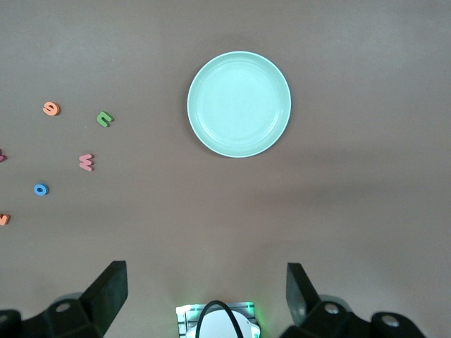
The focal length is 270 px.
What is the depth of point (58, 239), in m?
0.61
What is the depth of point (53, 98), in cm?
52.3
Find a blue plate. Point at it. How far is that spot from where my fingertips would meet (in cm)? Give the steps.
Where the fingertips would meet: pixel (209, 269), depth ≈ 16.4 cm
Blue plate: pixel (238, 95), depth ≈ 53.2 cm
Forward = object depth − fingertip depth = 53.2 − 16.4 = 36.8 cm
Right of the fingertips ≈ 3.3 cm
Down from the fingertips ≈ -20.5 cm
Distance = √(forward² + right² + down²) = √(36.8² + 3.3² + (-20.5)²) = 42.3 cm
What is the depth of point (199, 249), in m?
0.63
